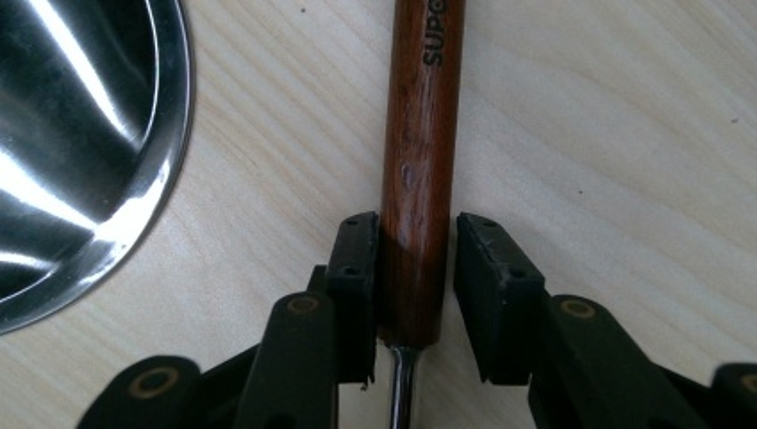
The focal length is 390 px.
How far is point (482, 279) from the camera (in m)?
0.076
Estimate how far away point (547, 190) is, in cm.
11.3
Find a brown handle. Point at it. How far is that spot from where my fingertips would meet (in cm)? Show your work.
Where the fingertips would meet: pixel (408, 237), depth: about 11.2 cm
Brown handle: pixel (424, 77), depth: about 8.2 cm
Ahead = object depth - fingertip depth = 8.2 - 11.2 = -3.0 cm
Right of the fingertips: about 0.1 cm
Down from the fingertips: about -3.5 cm
Total distance = sqrt(ahead^2 + right^2 + down^2) = sqrt((-3.0)^2 + 0.1^2 + (-3.5)^2) = 4.6 cm
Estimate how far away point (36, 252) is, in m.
0.109
